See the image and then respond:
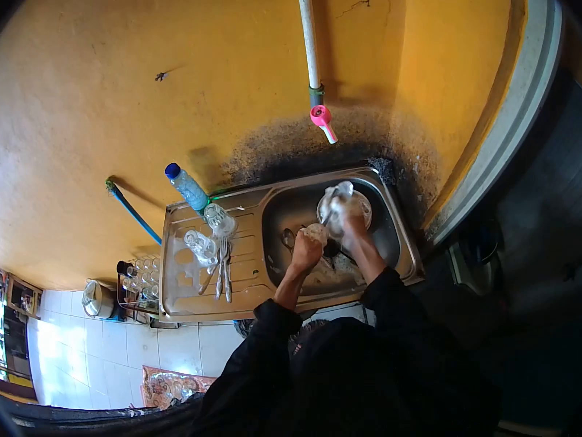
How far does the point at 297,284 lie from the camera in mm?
407

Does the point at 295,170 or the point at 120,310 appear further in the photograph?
the point at 120,310

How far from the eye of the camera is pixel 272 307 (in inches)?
15.12

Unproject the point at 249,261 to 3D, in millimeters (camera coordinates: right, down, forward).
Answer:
(-110, 115, 585)

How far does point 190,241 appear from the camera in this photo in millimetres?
540

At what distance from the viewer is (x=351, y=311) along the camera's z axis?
131.6 centimetres

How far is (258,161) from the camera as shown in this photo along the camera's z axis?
0.620m

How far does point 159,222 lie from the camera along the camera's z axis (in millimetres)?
733

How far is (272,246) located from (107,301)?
1.705 metres

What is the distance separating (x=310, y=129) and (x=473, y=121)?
395mm

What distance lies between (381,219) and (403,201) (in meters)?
0.094

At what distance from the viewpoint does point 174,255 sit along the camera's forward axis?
61.7cm

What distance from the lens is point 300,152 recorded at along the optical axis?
1.993ft

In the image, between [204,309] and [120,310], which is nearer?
[204,309]

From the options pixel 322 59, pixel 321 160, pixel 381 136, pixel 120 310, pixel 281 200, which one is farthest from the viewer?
pixel 120 310

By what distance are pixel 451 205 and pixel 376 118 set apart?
29.6 centimetres

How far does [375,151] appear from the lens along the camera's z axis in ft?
2.089

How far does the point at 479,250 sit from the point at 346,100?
120.0cm

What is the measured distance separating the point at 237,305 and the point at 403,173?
561 mm

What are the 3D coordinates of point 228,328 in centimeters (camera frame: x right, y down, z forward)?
(-42.1, 73.7, 134.4)

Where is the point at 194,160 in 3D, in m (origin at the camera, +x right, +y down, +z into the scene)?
(-0.267, -0.162, 0.570)

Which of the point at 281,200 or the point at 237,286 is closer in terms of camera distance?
the point at 237,286

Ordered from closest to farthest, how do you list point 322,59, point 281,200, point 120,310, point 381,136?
point 322,59
point 381,136
point 281,200
point 120,310
